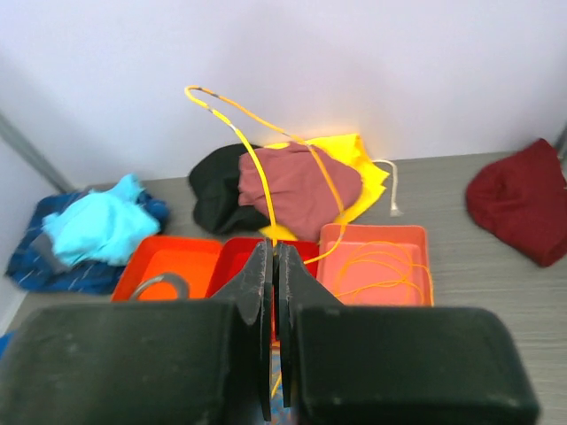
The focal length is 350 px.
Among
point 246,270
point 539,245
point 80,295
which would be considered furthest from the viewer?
point 80,295

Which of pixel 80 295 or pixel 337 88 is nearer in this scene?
pixel 337 88

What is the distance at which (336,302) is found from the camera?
0.281 ft

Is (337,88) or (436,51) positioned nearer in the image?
(436,51)

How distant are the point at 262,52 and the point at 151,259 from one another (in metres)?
0.472

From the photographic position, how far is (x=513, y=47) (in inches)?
22.45

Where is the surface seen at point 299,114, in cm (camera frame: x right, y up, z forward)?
(2.9, 20.0, 71.1)

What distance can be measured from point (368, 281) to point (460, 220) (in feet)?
0.729

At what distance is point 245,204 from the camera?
69.5cm

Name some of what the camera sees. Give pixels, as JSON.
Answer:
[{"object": "yellow cable", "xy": [254, 158]}]

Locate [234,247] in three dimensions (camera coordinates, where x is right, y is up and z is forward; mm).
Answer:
(-99, -69, 679)

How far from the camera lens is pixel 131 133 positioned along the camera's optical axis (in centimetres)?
78.2

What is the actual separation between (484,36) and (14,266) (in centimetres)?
100.2

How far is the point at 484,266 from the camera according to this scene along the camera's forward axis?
602 mm

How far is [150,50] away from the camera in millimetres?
623

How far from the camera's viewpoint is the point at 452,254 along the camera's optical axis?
24.65 inches

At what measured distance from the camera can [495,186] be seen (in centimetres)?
66.6

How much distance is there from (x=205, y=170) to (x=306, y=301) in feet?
2.367
